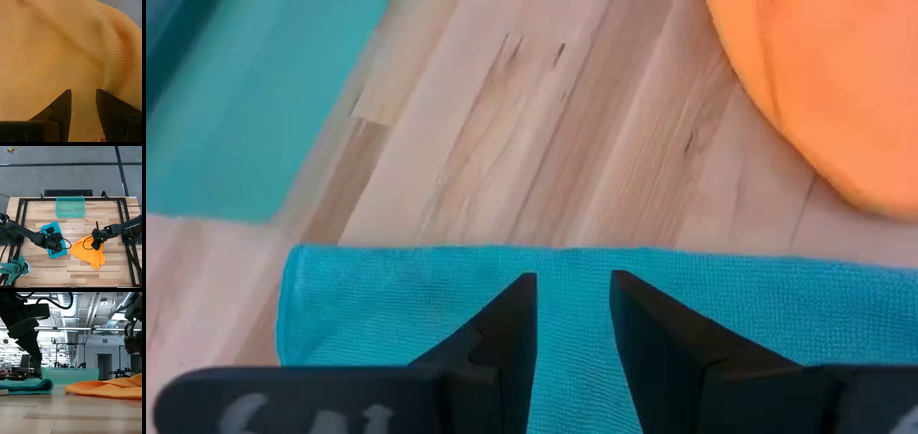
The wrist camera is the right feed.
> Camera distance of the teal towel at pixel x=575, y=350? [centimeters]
17.0 centimeters
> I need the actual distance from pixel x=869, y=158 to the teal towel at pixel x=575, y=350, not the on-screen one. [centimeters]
14.4 centimeters
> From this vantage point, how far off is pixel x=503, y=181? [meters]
0.210 meters
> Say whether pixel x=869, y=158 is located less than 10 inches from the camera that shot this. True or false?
True
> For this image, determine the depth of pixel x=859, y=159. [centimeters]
15.8 centimeters
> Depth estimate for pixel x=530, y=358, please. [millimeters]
86 millimeters
